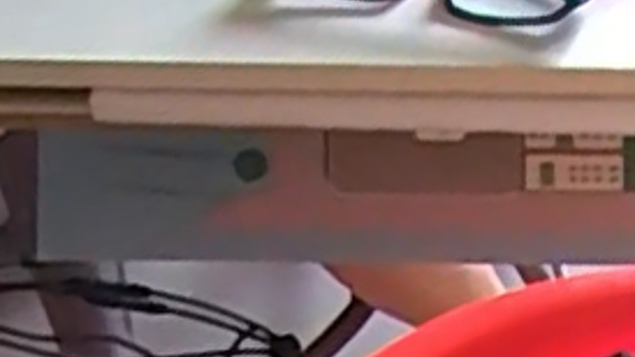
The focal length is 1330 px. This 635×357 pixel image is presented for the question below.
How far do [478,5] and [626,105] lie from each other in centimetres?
7.5

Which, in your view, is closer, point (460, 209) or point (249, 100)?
point (249, 100)

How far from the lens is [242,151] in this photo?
62.8cm

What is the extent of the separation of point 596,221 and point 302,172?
0.142 meters

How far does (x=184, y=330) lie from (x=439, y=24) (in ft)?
1.719

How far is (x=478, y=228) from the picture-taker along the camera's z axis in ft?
2.063

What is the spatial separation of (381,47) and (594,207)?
157 mm

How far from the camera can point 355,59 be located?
52.3 centimetres

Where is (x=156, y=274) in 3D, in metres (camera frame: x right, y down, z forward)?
(-0.113, 0.068, 0.946)

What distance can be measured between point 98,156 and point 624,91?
243 millimetres

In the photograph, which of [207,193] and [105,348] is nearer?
[207,193]

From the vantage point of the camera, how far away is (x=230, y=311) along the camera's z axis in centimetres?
99.7

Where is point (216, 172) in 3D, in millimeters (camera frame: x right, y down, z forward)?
(-48, -3, 637)

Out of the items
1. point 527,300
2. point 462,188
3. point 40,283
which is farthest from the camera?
point 40,283

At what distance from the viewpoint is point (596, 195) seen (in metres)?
0.620

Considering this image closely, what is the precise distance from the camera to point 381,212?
627 millimetres

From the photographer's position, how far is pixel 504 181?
24.31 inches

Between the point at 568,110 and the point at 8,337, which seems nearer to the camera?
the point at 568,110

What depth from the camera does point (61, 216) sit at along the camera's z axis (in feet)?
2.091

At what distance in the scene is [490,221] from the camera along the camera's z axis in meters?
0.628

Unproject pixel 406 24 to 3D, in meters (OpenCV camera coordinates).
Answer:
(0.037, -0.064, 0.548)

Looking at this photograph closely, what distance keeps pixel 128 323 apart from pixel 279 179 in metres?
0.401

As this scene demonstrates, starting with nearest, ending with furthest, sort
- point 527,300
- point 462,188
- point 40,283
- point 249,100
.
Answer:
point 527,300, point 249,100, point 462,188, point 40,283
